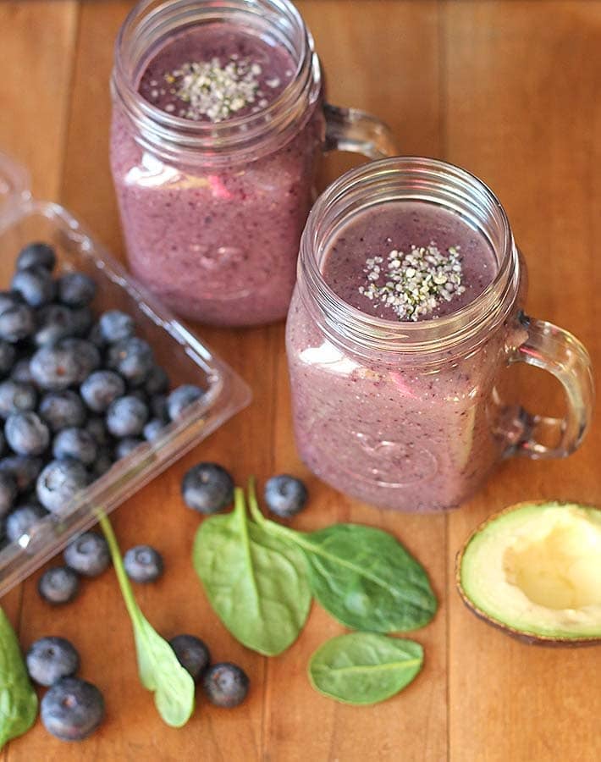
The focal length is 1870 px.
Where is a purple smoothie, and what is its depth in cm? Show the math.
Pixel: (396, 396)
Edges: (391, 203), (401, 508)
Apparent size = √((401 − 391)² + (508 − 203)²) = 305 px
Real size ≈ 9.9 cm
Depth = focal length × real size / apparent size = 1870 × 9.9 / 305 = 60.7 cm
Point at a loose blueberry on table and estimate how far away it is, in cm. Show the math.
Pixel: (72, 709)
Edges: (46, 728), (98, 690)
Apparent size = √((98 − 46)² + (728 − 690)²) = 64 px
Real size ≈ 2.1 cm
Depth = focal length × real size / apparent size = 1870 × 2.1 / 64 = 61.4 cm
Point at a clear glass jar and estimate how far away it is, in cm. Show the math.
Pixel: (423, 368)
Edges: (383, 160), (449, 508)
Apparent size = √((449 − 383)² + (508 − 160)²) = 354 px
Real size ≈ 11.5 cm
Depth = focal length × real size / apparent size = 1870 × 11.5 / 354 = 60.7 cm
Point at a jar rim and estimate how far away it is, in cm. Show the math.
Pixel: (421, 330)
Edges: (318, 198), (498, 323)
Apparent size = √((498 − 318)² + (323 − 198)²) = 219 px
Real size ≈ 6.8 cm
Depth = focal length × real size / apparent size = 1870 × 6.8 / 219 = 58.1 cm
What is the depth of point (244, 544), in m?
0.653
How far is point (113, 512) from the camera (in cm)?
66.8
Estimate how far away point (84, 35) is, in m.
0.767
